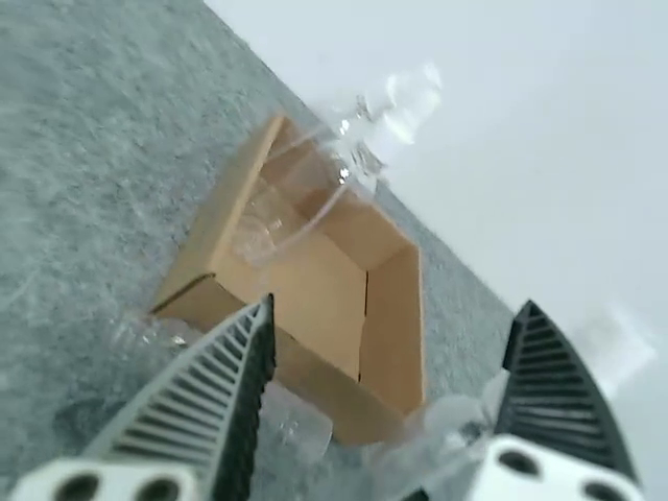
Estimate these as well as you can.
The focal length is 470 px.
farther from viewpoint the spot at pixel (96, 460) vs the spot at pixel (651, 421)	the spot at pixel (651, 421)
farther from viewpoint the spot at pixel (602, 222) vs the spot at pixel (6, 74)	the spot at pixel (602, 222)
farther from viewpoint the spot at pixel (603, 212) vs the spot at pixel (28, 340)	the spot at pixel (603, 212)
